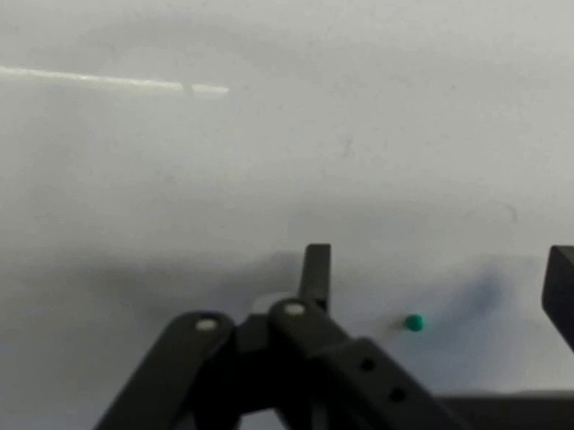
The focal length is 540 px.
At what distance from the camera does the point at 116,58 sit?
16.2 centimetres

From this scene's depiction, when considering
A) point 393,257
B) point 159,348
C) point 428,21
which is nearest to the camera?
point 159,348

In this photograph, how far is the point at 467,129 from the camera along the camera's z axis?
165mm

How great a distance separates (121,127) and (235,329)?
83mm

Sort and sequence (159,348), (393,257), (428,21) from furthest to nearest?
1. (393,257)
2. (428,21)
3. (159,348)

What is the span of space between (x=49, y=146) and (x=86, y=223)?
2.6 cm

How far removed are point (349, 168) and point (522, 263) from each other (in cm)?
7.0

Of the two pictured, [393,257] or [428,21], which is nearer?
[428,21]

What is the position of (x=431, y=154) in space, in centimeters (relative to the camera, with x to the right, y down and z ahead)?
(4.6, -1.9, 16.8)

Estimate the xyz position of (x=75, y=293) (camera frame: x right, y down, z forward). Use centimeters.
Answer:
(-7.1, 2.6, 18.8)

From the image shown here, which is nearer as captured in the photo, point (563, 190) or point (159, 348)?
point (159, 348)

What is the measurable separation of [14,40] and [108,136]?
0.04m

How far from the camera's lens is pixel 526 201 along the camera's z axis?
172 millimetres

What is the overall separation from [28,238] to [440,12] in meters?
0.15

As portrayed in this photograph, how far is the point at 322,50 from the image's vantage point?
0.523 ft

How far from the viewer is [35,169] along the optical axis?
174mm

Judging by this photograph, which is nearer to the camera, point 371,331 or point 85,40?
point 85,40

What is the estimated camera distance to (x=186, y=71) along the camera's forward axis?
163 mm

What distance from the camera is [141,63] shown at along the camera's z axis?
6.40 inches

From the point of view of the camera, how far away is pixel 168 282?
18.6 cm

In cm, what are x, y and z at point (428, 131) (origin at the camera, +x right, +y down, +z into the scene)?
(4.4, -2.6, 16.6)

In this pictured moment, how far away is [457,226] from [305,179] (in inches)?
2.11

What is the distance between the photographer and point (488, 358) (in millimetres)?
193
